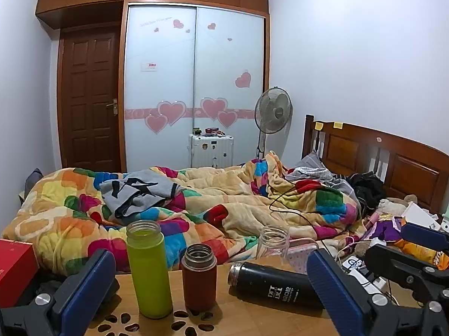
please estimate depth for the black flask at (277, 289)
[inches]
15.3 in

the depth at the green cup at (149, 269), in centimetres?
32.9 cm

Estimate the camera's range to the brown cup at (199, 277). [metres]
0.357 m

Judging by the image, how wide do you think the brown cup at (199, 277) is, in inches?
2.3 in

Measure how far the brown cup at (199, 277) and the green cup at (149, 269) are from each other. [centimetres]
8.3 cm

